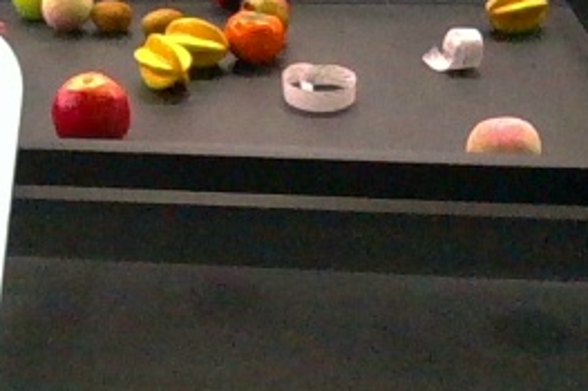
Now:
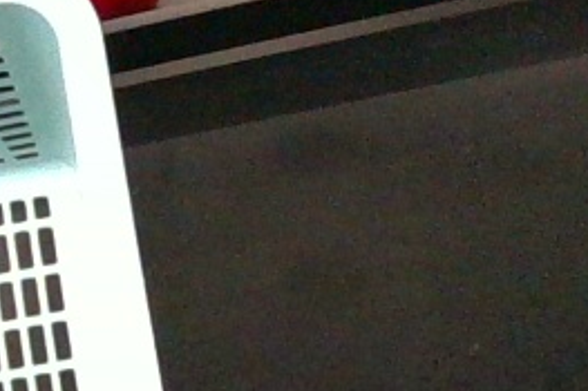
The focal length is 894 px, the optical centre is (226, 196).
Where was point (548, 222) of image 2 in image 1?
out of view
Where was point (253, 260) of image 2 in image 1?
[137, 387]
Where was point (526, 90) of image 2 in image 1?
[432, 295]
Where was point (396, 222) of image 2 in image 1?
[281, 385]
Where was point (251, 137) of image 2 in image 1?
[170, 275]
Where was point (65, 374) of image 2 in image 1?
out of view
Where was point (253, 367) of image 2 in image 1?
out of view
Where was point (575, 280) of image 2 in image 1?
out of view
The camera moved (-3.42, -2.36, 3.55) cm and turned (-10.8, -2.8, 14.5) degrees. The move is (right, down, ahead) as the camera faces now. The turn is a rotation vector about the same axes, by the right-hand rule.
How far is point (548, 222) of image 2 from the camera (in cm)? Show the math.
Same point in image 1: out of view, so can't triangulate
Estimated depth ≈ 66.1 cm
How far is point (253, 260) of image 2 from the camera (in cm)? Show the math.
Same point in image 1: (137, 387)
Lens distortion: small
With the camera's turn undone = (137, 387) rotated by (10.8, 2.8, -14.5) degrees = (211, 227)
Parallax in x = 211 - 253 = -42 px
Pixels from centre = 211 - 226 = -15 px
Depth = (focal length × move right - pixels from centre × move ahead) / parallax = (894 × (-3.42) - (-15) × 3.55) / (-42) = (-3057.48 - (-53.25)) / (-42) = -3004.23 / (-42) = 71.5 cm
